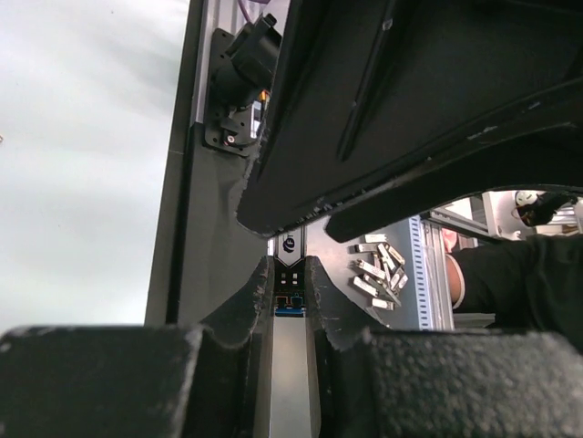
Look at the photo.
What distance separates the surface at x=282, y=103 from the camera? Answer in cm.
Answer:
Approximately 10.6 cm.
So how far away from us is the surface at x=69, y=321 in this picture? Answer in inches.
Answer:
Close to 13.7 in.
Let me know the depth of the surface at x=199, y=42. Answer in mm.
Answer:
Its depth is about 515 mm.
